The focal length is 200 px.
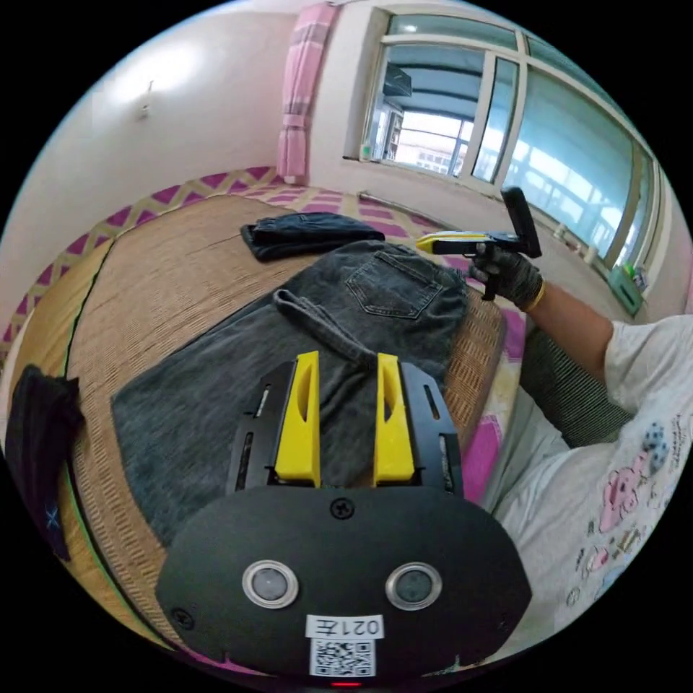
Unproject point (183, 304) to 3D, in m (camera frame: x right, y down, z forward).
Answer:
(-0.406, -0.117, 0.390)

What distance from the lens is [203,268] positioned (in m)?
0.496

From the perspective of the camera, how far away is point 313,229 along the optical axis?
0.600m

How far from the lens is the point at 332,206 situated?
118.9cm

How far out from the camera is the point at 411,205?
4.299 feet

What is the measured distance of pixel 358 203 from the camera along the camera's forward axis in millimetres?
1346

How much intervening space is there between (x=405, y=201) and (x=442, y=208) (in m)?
0.310

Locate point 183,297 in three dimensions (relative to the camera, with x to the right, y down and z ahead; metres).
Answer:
(-0.426, -0.141, 0.406)

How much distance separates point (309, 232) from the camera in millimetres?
593

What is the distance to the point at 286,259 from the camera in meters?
0.550

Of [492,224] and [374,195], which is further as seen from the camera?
[374,195]

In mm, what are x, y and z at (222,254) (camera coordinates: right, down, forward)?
(-427, -327, 557)

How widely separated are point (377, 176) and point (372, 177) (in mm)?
52

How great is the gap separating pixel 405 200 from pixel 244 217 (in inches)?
47.36

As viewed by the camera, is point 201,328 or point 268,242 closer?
point 201,328

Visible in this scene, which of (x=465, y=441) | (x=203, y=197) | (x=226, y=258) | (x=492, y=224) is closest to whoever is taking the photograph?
(x=465, y=441)

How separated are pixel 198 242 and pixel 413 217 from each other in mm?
1341

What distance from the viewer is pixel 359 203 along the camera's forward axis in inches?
53.07

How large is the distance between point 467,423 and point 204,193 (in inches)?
108.50

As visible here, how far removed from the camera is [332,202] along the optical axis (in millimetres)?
1297

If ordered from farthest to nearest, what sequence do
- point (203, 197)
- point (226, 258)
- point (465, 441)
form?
point (203, 197) → point (226, 258) → point (465, 441)

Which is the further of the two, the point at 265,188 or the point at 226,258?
the point at 265,188

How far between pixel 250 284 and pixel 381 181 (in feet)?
5.303
